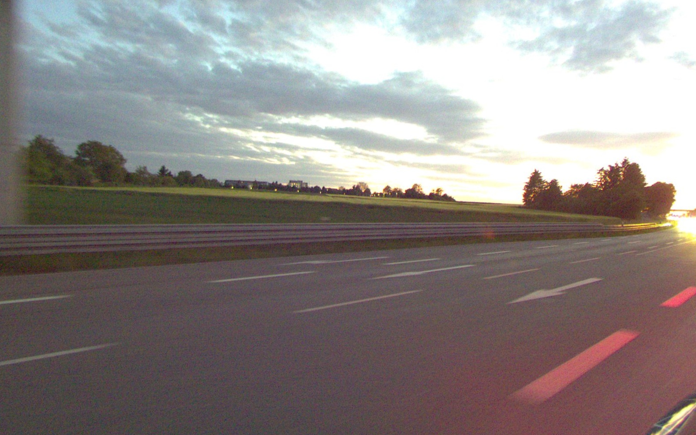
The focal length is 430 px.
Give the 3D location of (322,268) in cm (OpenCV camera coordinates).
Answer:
(-72, 137, 1198)

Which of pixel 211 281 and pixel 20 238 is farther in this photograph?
pixel 20 238

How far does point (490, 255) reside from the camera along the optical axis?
55.0 ft

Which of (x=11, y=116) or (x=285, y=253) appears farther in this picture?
(x=285, y=253)

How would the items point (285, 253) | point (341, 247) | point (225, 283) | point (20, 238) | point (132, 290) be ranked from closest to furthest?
point (132, 290) < point (225, 283) < point (20, 238) < point (285, 253) < point (341, 247)

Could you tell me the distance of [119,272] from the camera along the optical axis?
1055 cm

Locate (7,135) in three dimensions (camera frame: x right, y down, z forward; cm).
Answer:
(-888, -205, 1066)

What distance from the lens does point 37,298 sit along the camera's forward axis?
7109 mm

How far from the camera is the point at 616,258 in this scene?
1638cm

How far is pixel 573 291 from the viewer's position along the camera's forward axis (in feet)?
29.5

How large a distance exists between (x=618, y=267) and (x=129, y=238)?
1459cm

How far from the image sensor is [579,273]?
12.0m

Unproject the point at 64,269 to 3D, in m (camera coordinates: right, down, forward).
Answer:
(-7.59, 1.35, 11.10)

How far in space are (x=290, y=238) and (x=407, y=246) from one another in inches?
273

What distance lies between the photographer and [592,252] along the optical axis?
1942 centimetres

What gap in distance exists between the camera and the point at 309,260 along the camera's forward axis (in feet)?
46.8

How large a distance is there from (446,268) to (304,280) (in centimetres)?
473

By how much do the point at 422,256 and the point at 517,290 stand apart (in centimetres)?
711

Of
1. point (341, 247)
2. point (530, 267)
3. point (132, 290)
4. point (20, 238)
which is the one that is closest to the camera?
point (132, 290)

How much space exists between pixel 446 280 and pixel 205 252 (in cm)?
831

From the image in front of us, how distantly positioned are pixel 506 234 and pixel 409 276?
2376cm

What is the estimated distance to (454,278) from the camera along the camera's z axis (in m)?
10.6

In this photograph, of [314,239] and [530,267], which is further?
[314,239]
